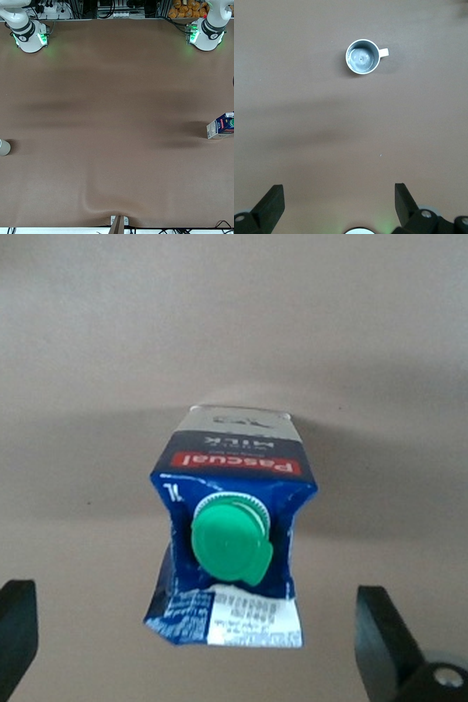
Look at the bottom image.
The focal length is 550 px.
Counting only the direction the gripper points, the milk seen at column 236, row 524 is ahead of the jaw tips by 46 mm.
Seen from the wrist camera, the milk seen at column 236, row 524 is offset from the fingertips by 12 mm to the right.
